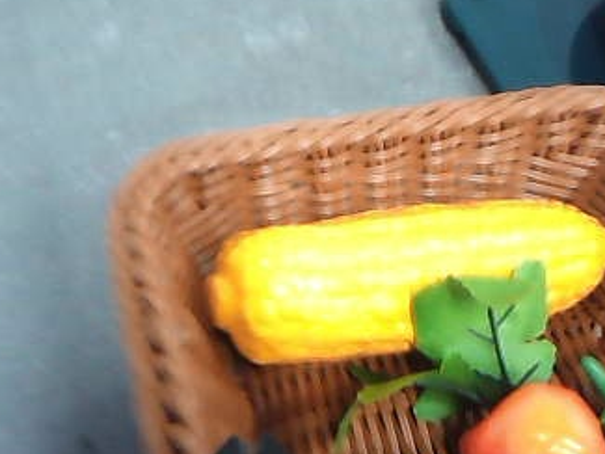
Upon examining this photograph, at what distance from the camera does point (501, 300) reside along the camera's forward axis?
0.856 ft

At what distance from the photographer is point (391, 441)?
27.4cm

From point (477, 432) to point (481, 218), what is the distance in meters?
0.07

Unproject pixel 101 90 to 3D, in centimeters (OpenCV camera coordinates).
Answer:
(-9.0, -6.1, 37.7)

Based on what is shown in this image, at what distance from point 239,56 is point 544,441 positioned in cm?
23.3

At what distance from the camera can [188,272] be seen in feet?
0.89

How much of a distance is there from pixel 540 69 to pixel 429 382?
20.1 cm

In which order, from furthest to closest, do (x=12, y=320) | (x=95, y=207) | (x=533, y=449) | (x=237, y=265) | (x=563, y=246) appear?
(x=95, y=207) > (x=12, y=320) > (x=563, y=246) > (x=237, y=265) > (x=533, y=449)

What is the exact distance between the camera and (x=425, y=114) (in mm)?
292

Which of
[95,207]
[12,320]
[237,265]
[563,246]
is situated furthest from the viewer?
[95,207]

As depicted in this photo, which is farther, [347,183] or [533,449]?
[347,183]

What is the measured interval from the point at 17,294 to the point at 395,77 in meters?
0.20

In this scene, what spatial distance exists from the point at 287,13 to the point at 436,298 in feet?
0.68

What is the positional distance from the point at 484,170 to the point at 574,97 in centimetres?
3.8

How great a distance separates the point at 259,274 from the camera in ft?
0.82

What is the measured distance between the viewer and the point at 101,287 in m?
0.31

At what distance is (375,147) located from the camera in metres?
0.29

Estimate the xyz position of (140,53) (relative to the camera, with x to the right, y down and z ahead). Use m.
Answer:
(-0.075, -0.081, 0.393)

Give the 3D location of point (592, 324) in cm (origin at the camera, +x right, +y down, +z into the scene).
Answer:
(10.5, 3.5, 31.1)

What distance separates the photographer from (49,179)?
1.127 feet

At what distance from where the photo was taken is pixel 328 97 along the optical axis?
384 mm

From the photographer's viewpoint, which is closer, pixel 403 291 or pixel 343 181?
pixel 403 291

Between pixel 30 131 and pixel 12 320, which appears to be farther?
pixel 30 131
